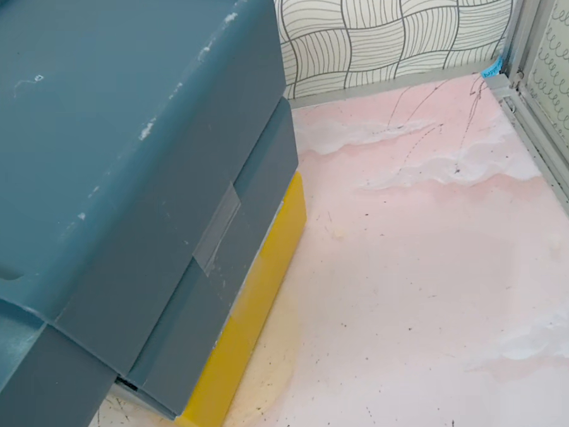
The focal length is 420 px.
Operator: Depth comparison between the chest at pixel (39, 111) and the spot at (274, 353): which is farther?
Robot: the spot at (274, 353)
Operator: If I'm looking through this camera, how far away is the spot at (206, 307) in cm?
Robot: 26.3 centimetres
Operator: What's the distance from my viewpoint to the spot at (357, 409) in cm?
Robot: 32.5 centimetres
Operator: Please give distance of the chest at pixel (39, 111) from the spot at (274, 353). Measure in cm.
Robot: 24.2 centimetres
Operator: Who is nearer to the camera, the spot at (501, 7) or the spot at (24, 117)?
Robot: the spot at (24, 117)
